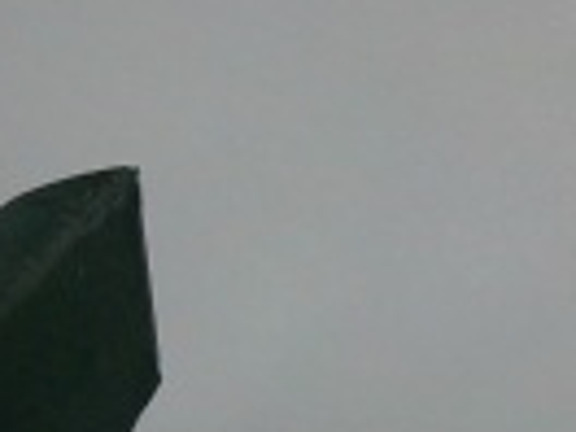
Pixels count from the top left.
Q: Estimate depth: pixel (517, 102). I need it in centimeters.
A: About 35.1 cm.
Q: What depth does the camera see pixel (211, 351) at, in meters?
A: About 0.268 m.
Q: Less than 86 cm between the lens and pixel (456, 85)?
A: Yes.
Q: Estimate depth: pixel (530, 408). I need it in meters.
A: About 0.252 m.
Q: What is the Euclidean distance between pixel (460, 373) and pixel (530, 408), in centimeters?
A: About 2.2 cm.
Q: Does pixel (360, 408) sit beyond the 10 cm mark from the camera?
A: Yes.
